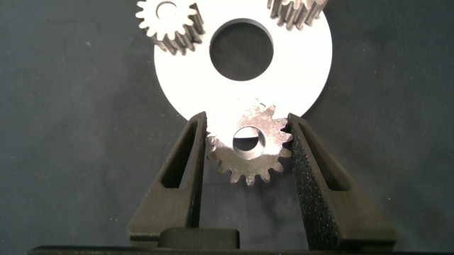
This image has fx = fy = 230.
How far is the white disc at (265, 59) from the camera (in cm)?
18.4
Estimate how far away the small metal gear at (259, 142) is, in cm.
11.1
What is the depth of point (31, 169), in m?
0.192
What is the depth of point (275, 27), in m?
0.185
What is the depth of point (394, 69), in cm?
18.5
